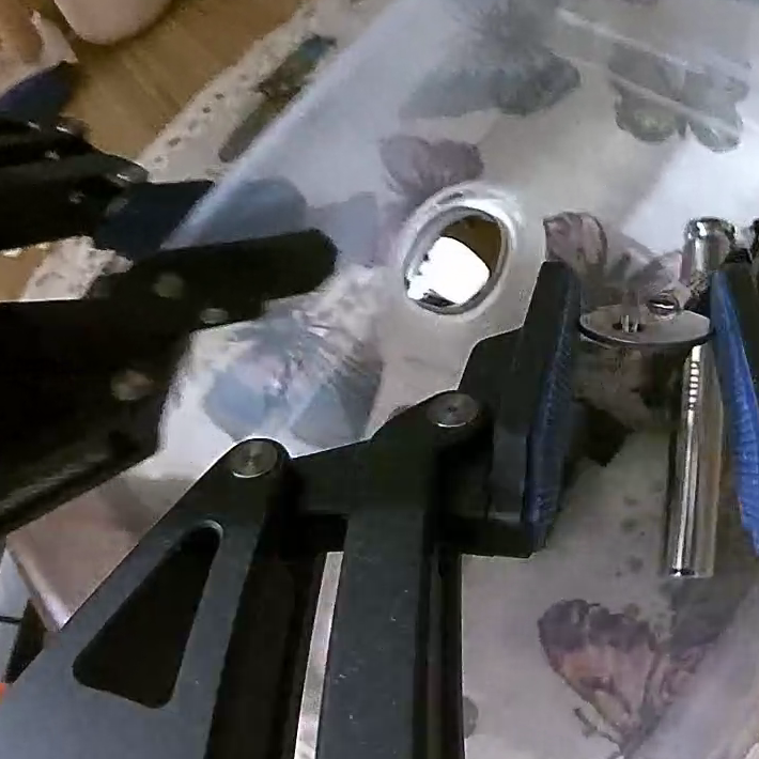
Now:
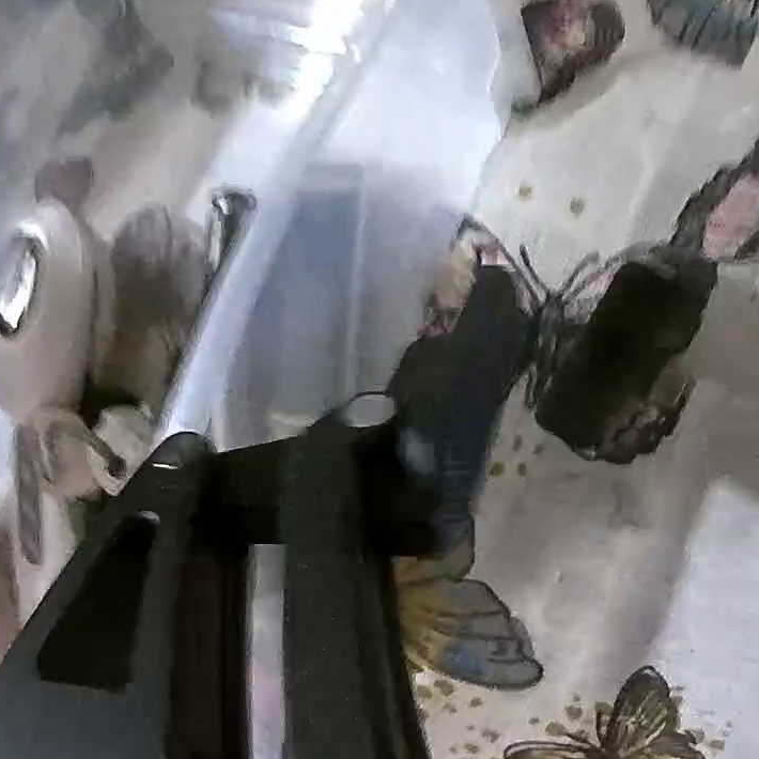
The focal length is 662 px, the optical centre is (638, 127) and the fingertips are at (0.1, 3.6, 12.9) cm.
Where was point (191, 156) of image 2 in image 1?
[622, 175]
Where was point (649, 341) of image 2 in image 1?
out of view
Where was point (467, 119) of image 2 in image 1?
out of view
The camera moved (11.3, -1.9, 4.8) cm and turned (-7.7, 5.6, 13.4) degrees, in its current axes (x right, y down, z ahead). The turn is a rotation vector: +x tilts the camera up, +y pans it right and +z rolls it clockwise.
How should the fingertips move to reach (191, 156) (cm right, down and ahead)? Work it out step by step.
Match in image 1: (622, 175)
Lens distortion: too large to triangulate
Estimated depth ≈ 17.1 cm
Right of the camera ≈ -13.9 cm
Down from the camera ≈ 0.9 cm
Offset = (right, down, depth) − fingertips = (-13.9, 0.9, 17.1) − (0.1, 3.6, 12.9) = (-14.0, -2.7, 4.2) cm
Is that point where the fingertips would close? no
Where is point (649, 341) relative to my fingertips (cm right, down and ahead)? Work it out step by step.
Match in image 1: out of view, so can't triangulate
Estimated depth ≈ 14.2 cm
Right of the camera ≈ 0.2 cm
Down from the camera ≈ 4.8 cm
Offset = (right, down, depth) − fingertips = (0.2, 4.8, 14.2) − (0.1, 3.6, 12.9) = (0.1, 1.2, 1.3) cm
Is that point where the fingertips would close? maybe
